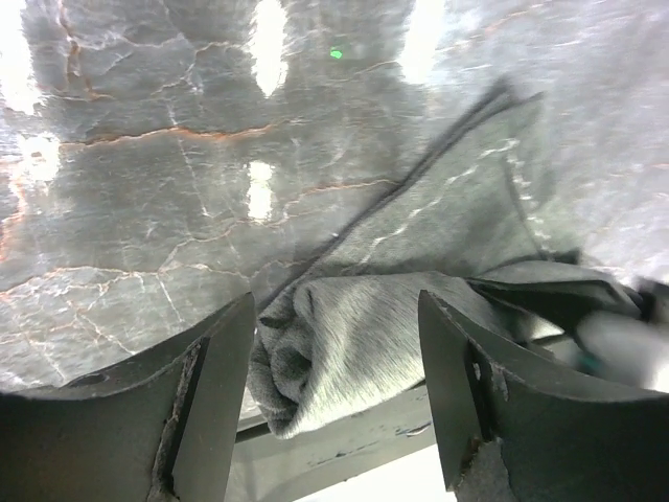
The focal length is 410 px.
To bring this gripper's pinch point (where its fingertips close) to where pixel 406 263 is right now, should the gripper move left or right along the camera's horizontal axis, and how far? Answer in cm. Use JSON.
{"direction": "right", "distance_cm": 3.8}

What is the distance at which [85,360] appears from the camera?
17.5 cm

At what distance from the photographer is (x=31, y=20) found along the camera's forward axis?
105 mm

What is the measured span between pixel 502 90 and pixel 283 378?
16.9cm

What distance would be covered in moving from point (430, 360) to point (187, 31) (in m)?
0.13

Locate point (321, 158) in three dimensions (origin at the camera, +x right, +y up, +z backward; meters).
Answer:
(-0.008, 0.038, -0.166)

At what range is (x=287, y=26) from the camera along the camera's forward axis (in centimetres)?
13.2

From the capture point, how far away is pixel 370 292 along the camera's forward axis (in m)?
0.20

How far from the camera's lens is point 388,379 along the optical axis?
7.51 inches

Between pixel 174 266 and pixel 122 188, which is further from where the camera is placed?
pixel 174 266

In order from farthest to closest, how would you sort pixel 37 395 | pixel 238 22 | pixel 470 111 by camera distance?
1. pixel 470 111
2. pixel 238 22
3. pixel 37 395

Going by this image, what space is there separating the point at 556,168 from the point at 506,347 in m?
0.18

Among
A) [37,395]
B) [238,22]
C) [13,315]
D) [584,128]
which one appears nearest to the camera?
[37,395]

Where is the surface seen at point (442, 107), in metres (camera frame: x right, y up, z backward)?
(0.044, 0.063, -0.177)

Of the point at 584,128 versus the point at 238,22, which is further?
the point at 584,128

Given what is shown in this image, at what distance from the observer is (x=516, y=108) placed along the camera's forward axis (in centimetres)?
19.5

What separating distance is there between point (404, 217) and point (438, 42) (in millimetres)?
80

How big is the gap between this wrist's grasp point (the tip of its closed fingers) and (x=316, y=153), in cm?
6.1

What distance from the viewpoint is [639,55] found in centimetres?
21.1

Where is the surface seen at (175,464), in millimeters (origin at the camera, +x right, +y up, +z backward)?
(-32, -41, -78)

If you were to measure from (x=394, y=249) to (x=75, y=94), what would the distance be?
152 mm

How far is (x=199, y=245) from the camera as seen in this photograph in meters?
0.17

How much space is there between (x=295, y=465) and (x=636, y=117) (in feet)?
1.08

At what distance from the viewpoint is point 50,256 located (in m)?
0.14

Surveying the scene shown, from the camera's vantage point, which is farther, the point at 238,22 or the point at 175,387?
the point at 238,22

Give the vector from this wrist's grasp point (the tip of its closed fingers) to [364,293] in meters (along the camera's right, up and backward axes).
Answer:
(0.013, -0.001, -0.049)

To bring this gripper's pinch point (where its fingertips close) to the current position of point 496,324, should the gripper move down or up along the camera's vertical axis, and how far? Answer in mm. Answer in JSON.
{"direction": "down", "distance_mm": 21}
